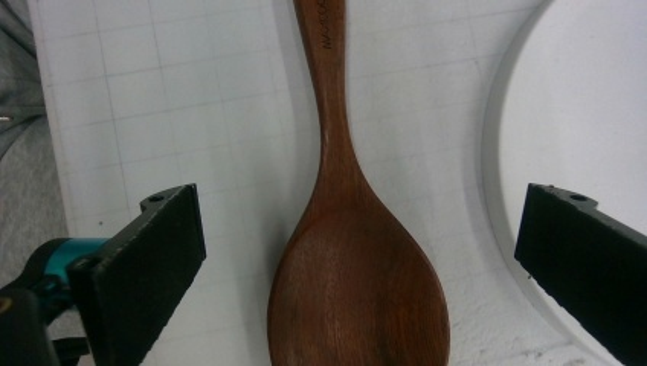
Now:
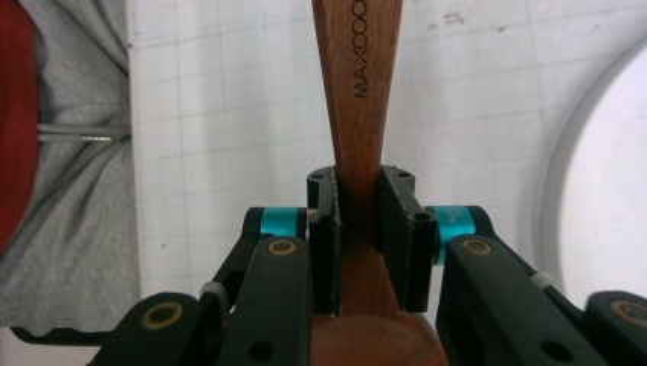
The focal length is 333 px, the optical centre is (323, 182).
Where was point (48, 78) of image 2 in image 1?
out of view
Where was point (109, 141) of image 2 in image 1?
[7, 121]
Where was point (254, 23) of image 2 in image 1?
out of view
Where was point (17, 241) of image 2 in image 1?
out of view
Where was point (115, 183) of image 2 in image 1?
[20, 172]
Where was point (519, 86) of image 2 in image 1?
[456, 36]
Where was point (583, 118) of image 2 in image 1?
[512, 62]
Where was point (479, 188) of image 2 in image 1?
[428, 133]
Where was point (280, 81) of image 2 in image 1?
[221, 34]
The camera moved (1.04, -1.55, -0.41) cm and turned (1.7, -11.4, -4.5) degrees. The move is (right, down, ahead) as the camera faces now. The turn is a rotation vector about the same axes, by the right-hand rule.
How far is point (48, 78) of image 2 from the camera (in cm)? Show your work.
Match in image 1: out of view, so can't triangulate
Depth ≈ 26.1 cm
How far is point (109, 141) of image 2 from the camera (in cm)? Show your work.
Match in image 1: (7, 121)
Lens distortion: small
Corrected for the turn = (7, 121) rotated by (-1.7, 11.4, 4.5) degrees = (120, 121)
Shift in y = 121 − 141 = -20 px
Pixels from centre = 121 − 182 = -61 px
Depth = (focal length × move down − pixels from centre × move ahead) ÷ shift = (333 × (-1.55) − (-61) × (-0.41)) ÷ (-20) = (-516.15 − 25.01) ÷ (-20) = -541.16 ÷ (-20) = 27.1 cm
